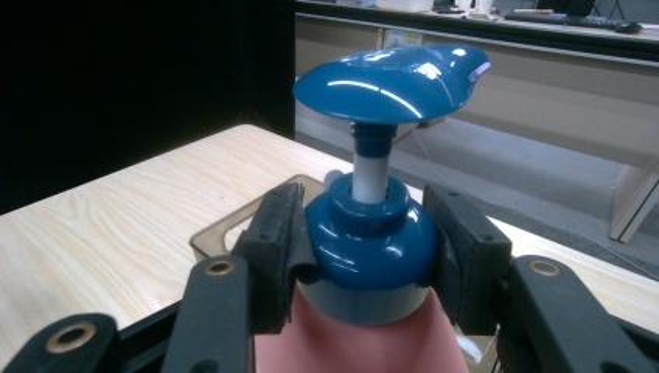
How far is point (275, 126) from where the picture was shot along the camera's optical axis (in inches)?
62.72

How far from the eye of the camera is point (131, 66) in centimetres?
104.3

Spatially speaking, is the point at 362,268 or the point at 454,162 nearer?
the point at 362,268

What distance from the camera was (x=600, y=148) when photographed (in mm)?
1312

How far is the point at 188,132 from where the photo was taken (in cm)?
133.3

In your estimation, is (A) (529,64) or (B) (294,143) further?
(A) (529,64)

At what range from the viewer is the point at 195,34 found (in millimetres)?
1222

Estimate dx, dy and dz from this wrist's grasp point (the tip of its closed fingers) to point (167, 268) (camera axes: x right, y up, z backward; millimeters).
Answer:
(-190, -85, -264)

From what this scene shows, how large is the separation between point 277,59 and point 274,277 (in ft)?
4.80

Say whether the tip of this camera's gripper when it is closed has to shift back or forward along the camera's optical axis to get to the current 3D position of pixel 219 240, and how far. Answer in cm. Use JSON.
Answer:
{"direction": "forward", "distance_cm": 22.1}

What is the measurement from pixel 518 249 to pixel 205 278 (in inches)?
17.36

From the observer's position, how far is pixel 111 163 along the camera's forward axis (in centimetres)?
108.5

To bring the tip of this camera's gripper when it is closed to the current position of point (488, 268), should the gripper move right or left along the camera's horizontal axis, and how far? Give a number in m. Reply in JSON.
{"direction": "right", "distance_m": 0.024}

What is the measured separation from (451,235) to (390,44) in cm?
164.3

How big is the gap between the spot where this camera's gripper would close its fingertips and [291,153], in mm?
507

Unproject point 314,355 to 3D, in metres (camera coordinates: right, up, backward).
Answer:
(-0.003, -0.040, -0.081)

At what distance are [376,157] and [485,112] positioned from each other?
161.8 cm

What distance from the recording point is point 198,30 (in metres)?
1.23

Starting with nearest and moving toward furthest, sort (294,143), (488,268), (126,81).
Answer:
1. (488,268)
2. (294,143)
3. (126,81)

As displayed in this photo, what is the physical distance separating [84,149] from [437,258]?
1.18 m

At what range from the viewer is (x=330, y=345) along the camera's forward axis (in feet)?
0.26

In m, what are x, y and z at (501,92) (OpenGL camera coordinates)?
(0.730, 0.398, -1.425)

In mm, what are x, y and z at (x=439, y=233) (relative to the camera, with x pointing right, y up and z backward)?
(28, -12, -86)

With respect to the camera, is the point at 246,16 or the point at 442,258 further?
the point at 246,16

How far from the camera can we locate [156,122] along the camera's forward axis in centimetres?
118.4

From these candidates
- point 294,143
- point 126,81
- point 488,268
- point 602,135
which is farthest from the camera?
point 602,135

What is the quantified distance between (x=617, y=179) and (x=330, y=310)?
88.95 inches
